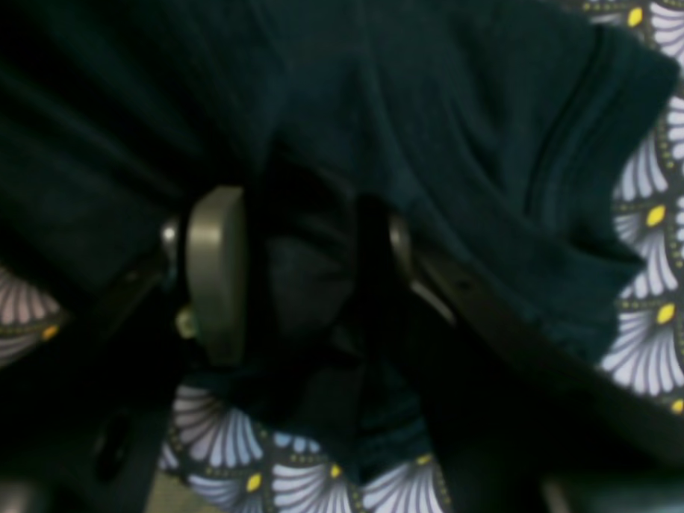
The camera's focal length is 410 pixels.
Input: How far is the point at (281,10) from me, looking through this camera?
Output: 10.3 centimeters
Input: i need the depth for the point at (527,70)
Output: 10.5 centimeters
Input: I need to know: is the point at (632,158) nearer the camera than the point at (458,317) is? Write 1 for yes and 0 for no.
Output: 0
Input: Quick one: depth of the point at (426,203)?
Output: 10.8 centimeters
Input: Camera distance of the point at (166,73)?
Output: 9.8 centimeters
